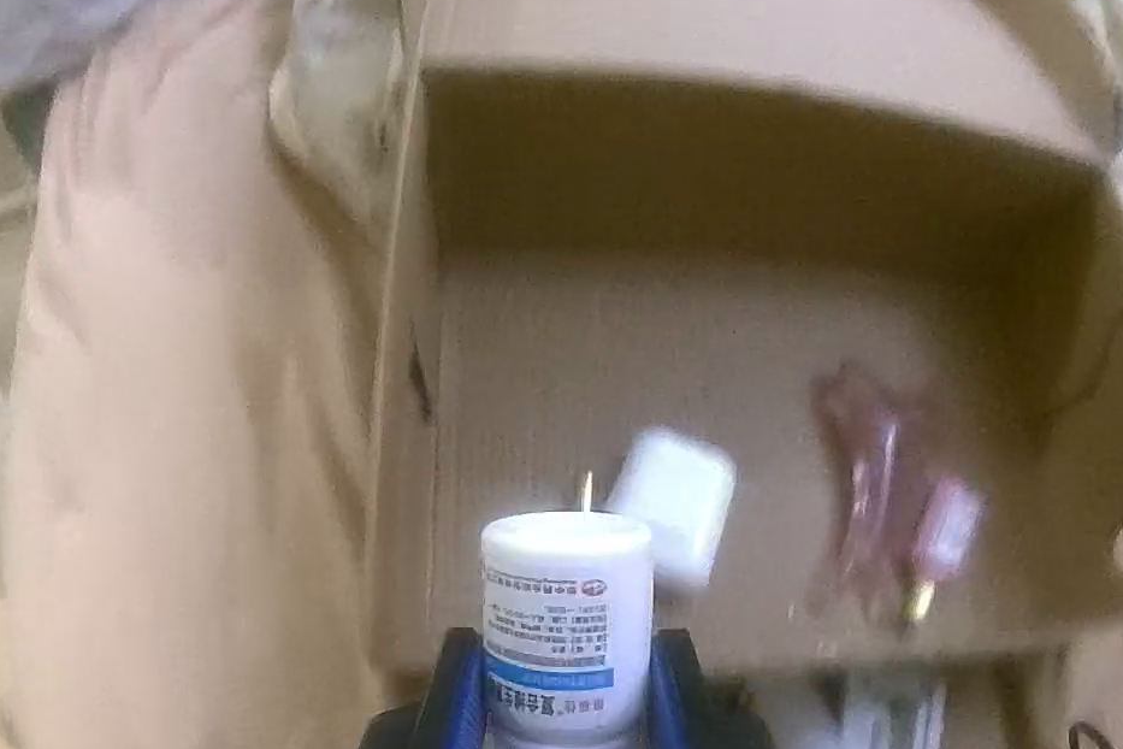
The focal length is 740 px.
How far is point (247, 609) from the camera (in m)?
0.251
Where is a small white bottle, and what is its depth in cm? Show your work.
Pixel: (563, 578)
Opposite edges: (485, 664), (648, 664)
Size in pixels = 648 − 485 = 163 px
True size ≈ 2.4 cm
Distance = focal length × true size ÷ size in pixels = 740 × 2.4 ÷ 163 = 10.9 cm
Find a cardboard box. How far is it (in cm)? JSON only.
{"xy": [744, 121], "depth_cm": 23.8}
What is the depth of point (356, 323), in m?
0.296
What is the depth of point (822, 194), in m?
0.275
